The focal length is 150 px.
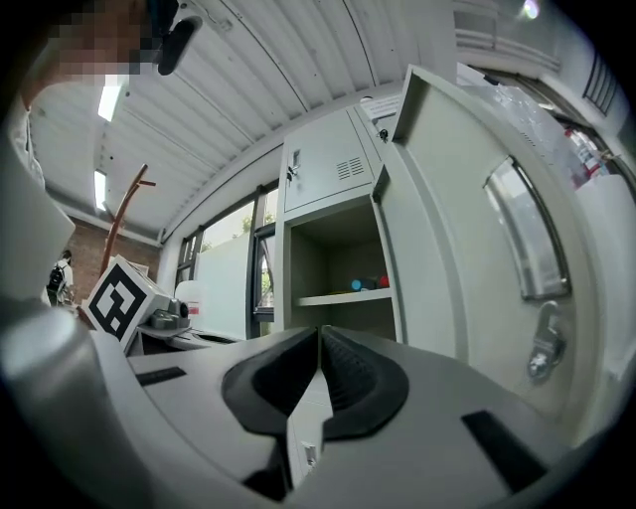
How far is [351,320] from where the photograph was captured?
2.105 ft

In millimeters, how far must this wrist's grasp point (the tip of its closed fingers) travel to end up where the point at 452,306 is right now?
139

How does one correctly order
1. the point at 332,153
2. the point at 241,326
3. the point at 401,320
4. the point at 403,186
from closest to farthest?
the point at 403,186 → the point at 401,320 → the point at 332,153 → the point at 241,326

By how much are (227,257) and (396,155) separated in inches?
81.89

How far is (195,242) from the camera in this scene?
7.669 feet

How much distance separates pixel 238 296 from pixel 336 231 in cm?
145.5

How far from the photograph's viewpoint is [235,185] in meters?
1.722

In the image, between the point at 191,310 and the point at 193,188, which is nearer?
the point at 191,310

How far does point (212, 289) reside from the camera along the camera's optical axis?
69.83 inches

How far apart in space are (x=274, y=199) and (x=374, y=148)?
1557 millimetres

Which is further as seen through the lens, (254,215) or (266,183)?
(266,183)

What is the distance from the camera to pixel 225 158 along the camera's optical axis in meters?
1.559

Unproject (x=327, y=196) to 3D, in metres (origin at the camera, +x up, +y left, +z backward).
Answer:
(0.144, -0.018, -0.370)

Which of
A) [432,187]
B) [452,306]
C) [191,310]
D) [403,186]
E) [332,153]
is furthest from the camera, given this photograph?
[191,310]

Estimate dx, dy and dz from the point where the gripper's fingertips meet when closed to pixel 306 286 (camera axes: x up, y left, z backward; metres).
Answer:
(-0.058, 0.037, -0.366)

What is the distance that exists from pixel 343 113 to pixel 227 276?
1936mm

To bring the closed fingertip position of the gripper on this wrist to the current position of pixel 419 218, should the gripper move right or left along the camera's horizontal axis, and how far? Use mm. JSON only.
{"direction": "right", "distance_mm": 129}

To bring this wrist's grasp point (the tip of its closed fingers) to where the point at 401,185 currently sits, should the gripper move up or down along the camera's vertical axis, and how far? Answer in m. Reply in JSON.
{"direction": "up", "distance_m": 0.149}

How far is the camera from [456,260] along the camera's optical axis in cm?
11.9

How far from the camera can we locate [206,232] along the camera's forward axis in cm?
237.0

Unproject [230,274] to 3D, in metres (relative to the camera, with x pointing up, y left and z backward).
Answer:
(-0.273, 1.096, -1.653)

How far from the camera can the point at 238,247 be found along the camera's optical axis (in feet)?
5.600

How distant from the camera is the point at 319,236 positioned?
1.896 ft

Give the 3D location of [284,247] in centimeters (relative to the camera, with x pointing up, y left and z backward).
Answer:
(1.4, 9.5, -39.2)

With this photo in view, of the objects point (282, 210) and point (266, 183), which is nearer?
point (282, 210)

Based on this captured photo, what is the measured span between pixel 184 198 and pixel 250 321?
2481mm

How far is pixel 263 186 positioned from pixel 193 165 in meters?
1.093
